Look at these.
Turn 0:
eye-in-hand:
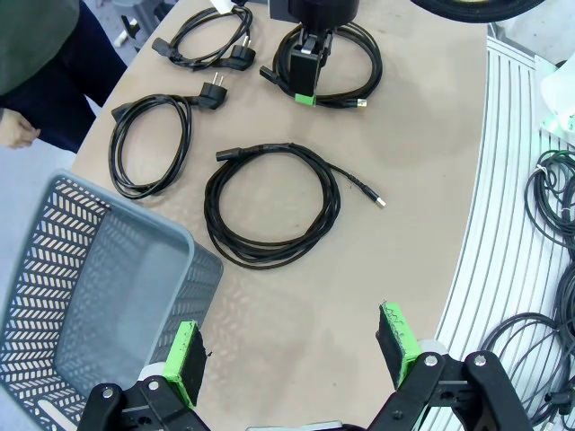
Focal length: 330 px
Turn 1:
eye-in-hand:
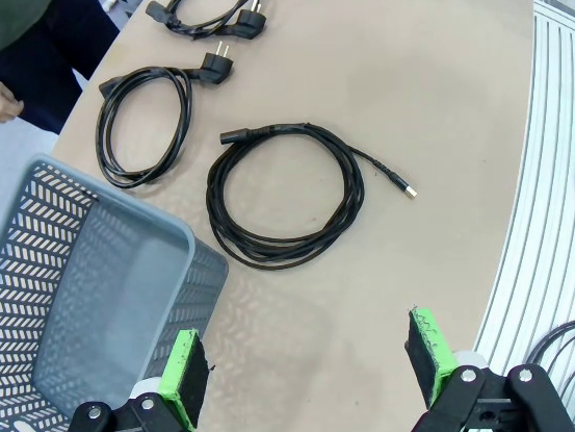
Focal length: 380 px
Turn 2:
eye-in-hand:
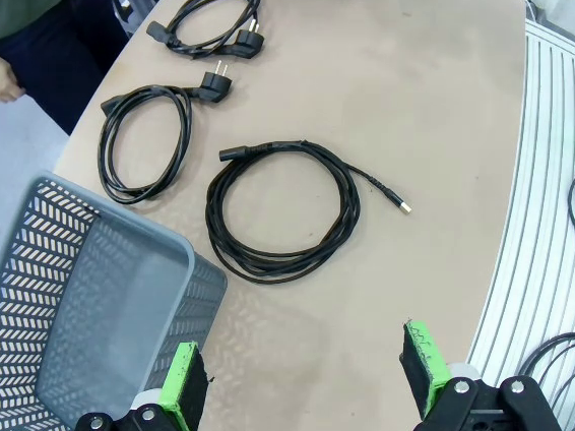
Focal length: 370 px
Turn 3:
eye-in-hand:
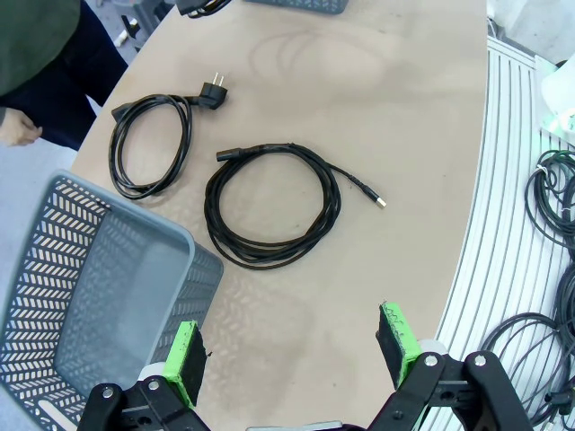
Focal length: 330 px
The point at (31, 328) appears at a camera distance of 0.327 m.
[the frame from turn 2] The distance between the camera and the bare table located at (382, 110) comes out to 0.428 m.
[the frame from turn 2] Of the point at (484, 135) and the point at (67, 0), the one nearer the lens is the point at (484, 135).
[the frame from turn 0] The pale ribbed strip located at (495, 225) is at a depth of 0.518 m.
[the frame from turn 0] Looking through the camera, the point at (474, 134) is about 0.406 m away.
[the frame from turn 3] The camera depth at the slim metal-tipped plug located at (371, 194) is 0.391 m.
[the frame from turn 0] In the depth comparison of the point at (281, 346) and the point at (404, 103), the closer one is the point at (281, 346).
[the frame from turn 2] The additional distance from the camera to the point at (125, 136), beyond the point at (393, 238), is 0.079 m.
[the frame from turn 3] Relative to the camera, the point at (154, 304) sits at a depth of 0.390 m.
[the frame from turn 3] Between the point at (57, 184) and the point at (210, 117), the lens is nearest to the point at (57, 184).
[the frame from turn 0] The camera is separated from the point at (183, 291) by 0.280 m.
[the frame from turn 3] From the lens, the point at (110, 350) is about 0.379 m away.
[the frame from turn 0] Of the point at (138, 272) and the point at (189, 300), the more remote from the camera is the point at (138, 272).
